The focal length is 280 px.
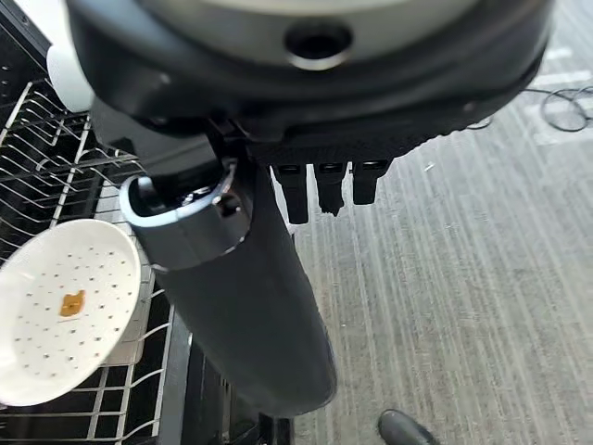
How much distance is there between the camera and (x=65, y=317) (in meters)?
0.265

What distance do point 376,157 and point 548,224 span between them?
85.7 cm

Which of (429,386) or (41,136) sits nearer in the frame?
(41,136)

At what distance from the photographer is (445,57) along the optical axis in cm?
4.4

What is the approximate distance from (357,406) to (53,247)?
588 mm

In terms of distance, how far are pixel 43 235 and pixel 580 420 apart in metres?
0.903

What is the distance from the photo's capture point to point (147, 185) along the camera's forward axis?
0.060m

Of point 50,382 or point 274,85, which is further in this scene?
point 50,382

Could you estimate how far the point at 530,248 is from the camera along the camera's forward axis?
2.184 ft

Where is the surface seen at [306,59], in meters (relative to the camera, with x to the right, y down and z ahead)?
(0.002, -0.028, 0.045)

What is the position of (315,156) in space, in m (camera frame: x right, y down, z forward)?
(0.005, -0.020, 0.072)

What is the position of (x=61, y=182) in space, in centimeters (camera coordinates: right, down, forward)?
(-32.5, -6.9, 38.9)

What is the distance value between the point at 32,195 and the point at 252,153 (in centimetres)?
43.5

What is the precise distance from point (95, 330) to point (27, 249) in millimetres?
117

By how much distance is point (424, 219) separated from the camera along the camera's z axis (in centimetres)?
73.5

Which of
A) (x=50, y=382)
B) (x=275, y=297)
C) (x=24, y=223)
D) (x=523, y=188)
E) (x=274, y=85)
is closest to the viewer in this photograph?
(x=274, y=85)

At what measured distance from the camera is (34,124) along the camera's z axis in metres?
0.372

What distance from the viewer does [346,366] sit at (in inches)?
24.06

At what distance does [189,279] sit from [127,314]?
0.239 metres

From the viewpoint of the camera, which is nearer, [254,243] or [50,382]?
[254,243]

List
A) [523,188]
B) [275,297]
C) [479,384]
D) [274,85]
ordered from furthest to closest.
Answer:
1. [523,188]
2. [479,384]
3. [275,297]
4. [274,85]

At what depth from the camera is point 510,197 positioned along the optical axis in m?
0.733

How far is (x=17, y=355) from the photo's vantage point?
0.827ft
